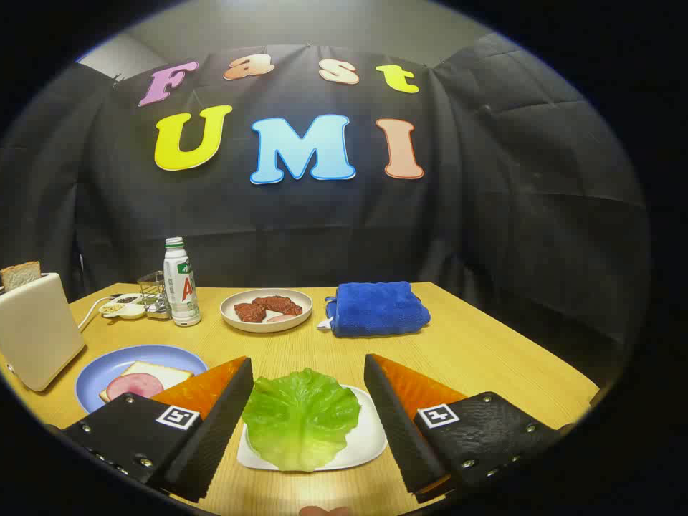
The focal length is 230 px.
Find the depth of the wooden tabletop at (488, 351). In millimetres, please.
347

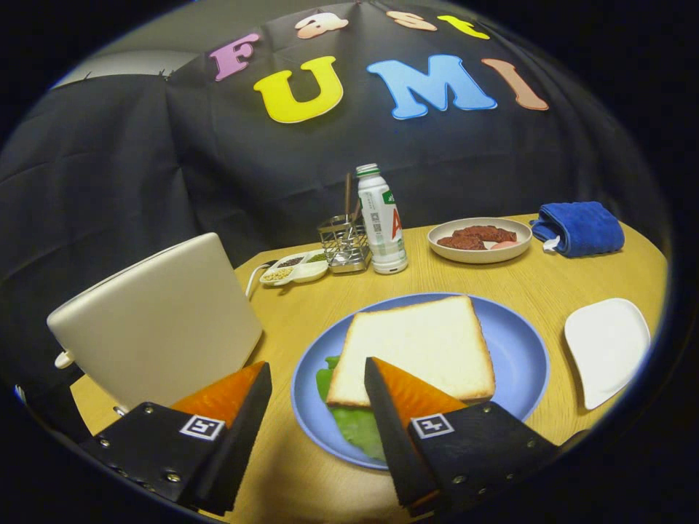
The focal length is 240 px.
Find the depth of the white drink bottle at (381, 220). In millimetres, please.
383

